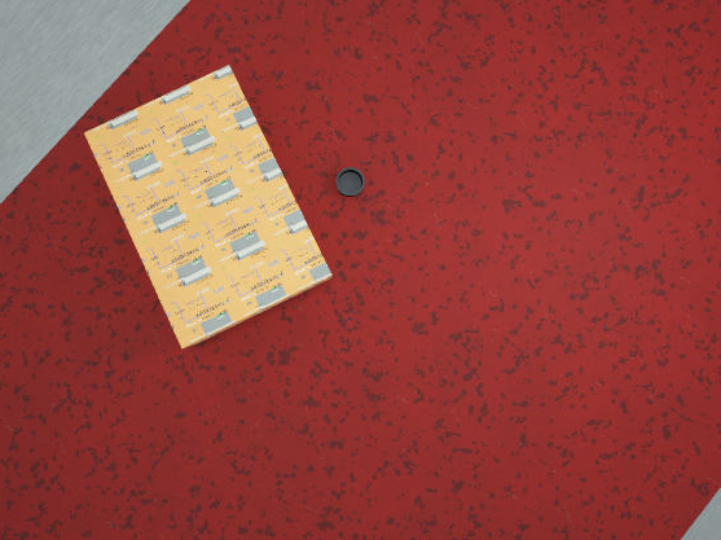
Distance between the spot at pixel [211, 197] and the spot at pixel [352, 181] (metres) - 0.178 m
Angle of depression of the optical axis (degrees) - 85 degrees
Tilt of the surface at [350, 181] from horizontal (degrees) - 1 degree
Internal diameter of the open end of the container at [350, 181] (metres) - 0.029 m
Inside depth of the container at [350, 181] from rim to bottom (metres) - 0.012 m
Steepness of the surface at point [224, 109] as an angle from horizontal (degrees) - 0 degrees
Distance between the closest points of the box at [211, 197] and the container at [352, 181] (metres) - 0.053 m
